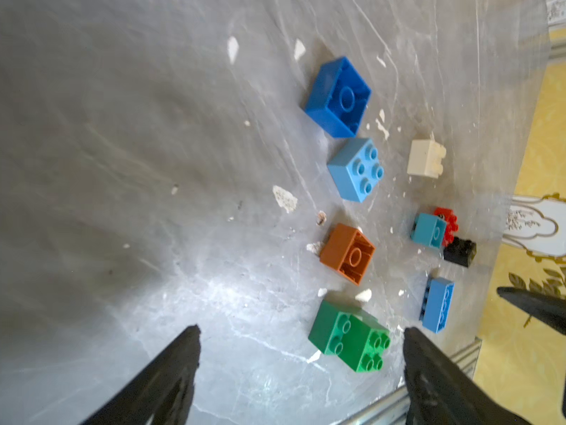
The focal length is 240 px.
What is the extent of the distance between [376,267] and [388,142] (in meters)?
0.113

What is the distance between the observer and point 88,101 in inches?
3.65

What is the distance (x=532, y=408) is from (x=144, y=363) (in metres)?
0.841

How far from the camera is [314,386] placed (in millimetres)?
207

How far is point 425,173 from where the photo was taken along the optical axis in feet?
0.722

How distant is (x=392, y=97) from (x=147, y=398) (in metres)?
0.233

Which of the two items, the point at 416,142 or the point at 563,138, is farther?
the point at 563,138

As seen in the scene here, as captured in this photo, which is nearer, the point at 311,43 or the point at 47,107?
the point at 47,107

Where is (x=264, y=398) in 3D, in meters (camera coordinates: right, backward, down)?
(-0.013, -0.175, 0.125)

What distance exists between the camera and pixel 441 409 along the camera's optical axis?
7.4 cm

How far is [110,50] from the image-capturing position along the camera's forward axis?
0.093 metres

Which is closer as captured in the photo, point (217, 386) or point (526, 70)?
point (217, 386)

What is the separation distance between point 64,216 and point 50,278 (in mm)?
23

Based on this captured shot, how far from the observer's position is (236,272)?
14.3cm

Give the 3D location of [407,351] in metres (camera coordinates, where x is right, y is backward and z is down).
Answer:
(0.048, -0.089, 0.049)

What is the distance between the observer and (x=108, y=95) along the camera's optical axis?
0.096 m

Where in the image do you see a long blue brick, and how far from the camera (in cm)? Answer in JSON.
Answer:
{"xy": [438, 309], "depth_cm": 30.2}

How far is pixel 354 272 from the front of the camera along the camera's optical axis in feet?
0.592
